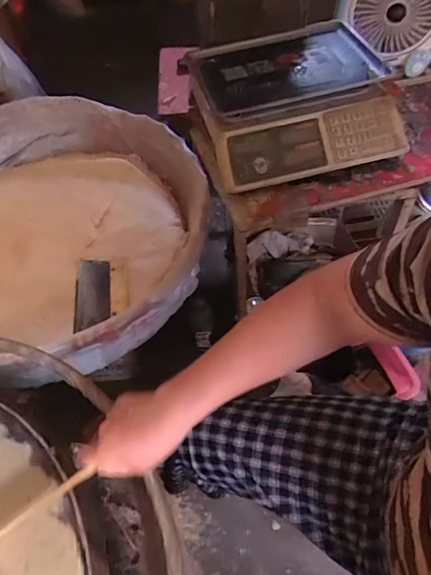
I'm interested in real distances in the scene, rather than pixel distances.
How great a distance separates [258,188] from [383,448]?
444 mm

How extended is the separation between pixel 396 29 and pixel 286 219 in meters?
0.513

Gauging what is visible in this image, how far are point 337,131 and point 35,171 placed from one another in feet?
2.577

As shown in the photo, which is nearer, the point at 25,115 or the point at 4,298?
the point at 4,298

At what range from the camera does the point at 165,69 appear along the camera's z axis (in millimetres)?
1187

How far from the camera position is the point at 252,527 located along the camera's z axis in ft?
3.201

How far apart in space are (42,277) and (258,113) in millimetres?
587

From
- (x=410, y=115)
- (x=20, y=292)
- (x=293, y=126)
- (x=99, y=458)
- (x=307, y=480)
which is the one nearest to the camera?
(x=99, y=458)

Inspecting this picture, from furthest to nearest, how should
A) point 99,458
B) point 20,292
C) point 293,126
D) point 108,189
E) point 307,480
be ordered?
point 108,189 → point 20,292 → point 293,126 → point 307,480 → point 99,458

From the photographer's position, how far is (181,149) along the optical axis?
1.102 m

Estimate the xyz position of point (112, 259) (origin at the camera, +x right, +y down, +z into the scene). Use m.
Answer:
(-0.235, -0.063, 1.005)

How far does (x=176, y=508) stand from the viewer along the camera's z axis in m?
1.004

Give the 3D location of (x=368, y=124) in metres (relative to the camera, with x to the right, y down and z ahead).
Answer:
(0.260, -0.277, 0.750)

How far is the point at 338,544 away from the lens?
57.0cm

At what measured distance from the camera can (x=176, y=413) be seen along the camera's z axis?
0.484 meters

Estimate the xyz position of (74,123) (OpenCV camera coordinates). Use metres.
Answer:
(-0.382, -0.446, 1.197)

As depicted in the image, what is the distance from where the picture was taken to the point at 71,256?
3.359 ft

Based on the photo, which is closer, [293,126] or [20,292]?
[293,126]

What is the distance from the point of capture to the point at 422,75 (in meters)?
0.992

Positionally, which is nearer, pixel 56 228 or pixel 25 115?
pixel 56 228

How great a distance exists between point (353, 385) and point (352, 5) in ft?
2.754

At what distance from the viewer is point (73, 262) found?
1.015 metres

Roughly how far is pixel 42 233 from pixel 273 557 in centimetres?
89.0
